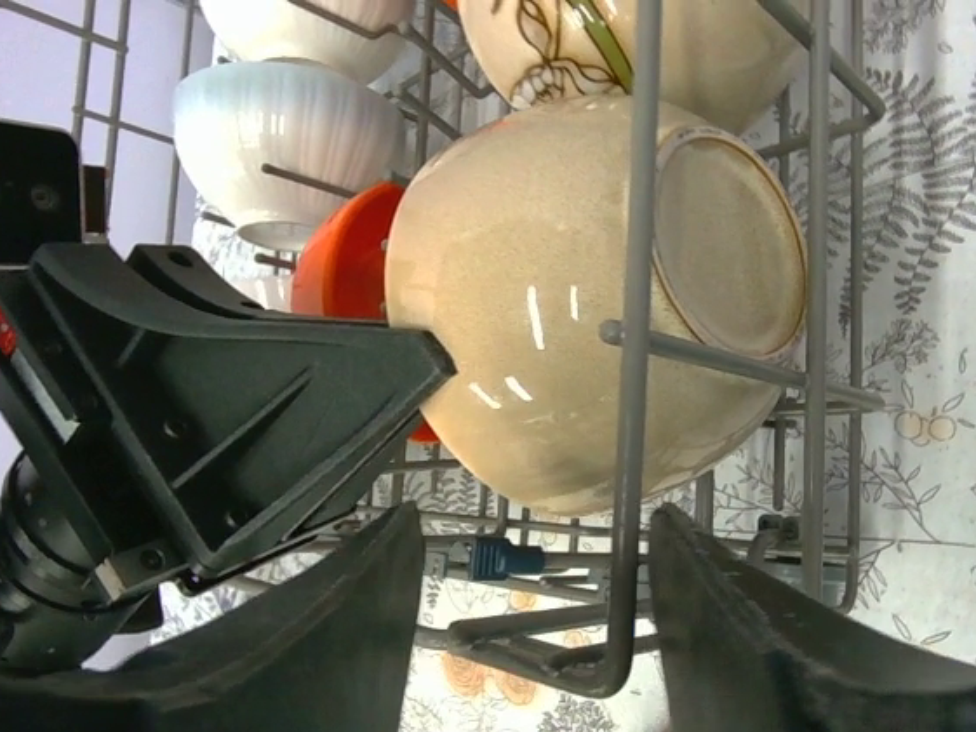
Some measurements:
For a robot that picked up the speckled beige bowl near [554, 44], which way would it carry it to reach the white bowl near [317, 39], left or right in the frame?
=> Left
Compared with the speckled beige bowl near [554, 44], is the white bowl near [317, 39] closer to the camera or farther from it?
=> Farther
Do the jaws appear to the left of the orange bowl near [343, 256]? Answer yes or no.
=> No
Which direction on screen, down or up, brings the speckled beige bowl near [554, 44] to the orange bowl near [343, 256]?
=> Down
